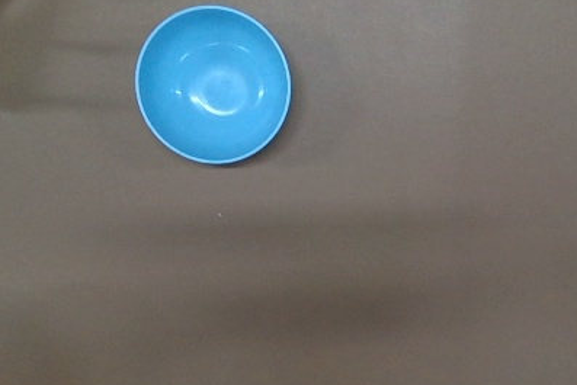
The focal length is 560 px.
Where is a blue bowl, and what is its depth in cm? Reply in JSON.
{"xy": [212, 70], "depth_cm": 52.2}
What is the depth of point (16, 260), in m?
0.566
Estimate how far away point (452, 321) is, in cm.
59.5
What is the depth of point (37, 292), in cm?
57.4
